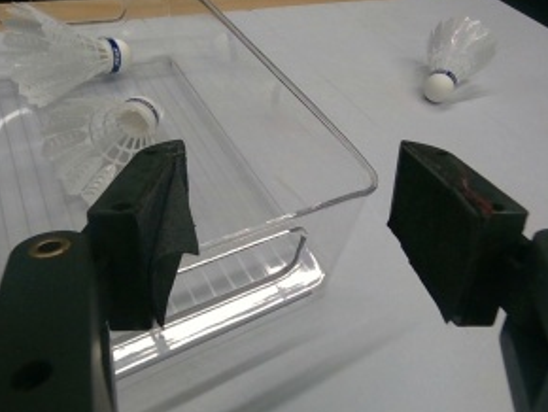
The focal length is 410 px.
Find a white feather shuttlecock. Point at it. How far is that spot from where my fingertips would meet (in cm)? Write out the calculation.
Where the fingertips would meet: at (290, 181), depth ≈ 10.8 cm
White feather shuttlecock: at (97, 129), depth ≈ 24.3 cm
Ahead = object depth - fingertip depth = 24.3 - 10.8 = 13.5 cm
Right of the fingertips ≈ -10.9 cm
Down from the fingertips ≈ -3.7 cm
Total distance = √(ahead² + right² + down²) = √(13.5² + (-10.9)² + (-3.7)²) = 17.7 cm
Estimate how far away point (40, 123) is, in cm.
27.4
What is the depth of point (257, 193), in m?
0.260
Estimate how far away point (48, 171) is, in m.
0.246
